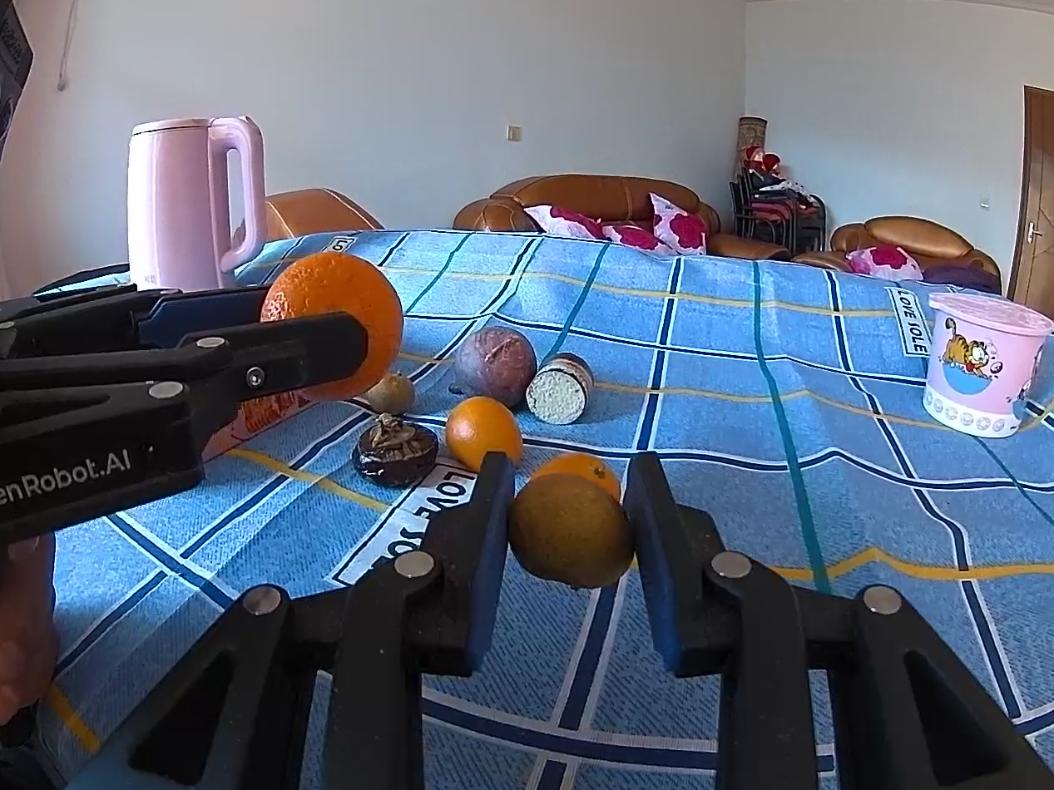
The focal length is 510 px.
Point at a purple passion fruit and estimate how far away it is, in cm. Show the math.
Location: (494, 365)
Opposite edges: (455, 352), (534, 374)
Size in the image = √((534 - 455)² + (374 - 352)²) = 82 px
True size ≈ 4.6 cm
Distance = focal length · true size / size in the image = 510 · 4.6 / 82 = 28.6 cm
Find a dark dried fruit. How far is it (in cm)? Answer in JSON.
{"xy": [396, 450], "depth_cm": 21.2}
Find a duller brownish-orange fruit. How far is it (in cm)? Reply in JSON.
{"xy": [571, 531], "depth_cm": 9.8}
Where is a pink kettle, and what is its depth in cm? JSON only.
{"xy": [190, 203], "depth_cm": 42.4}
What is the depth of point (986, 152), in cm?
271.9
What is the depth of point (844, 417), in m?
0.276
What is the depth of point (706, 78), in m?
3.810
